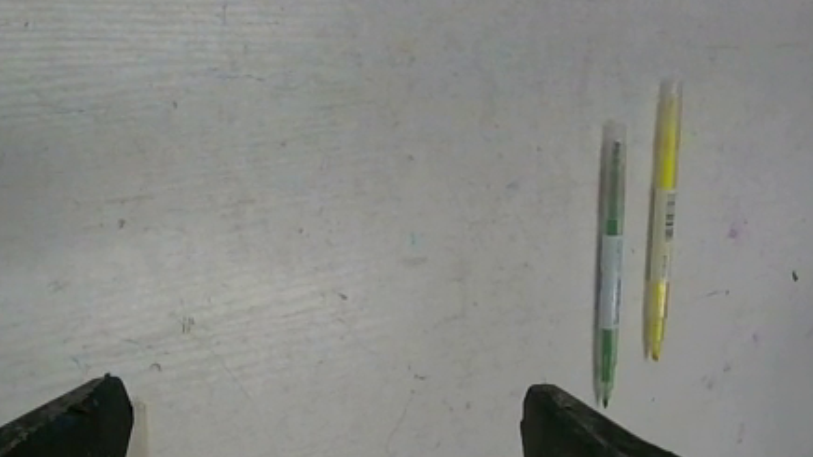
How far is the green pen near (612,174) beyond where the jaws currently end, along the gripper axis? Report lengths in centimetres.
20.0 centimetres
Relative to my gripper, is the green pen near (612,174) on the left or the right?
right
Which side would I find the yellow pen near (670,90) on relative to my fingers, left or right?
right
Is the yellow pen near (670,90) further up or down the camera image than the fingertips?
up
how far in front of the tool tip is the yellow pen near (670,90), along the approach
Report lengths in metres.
0.238 metres
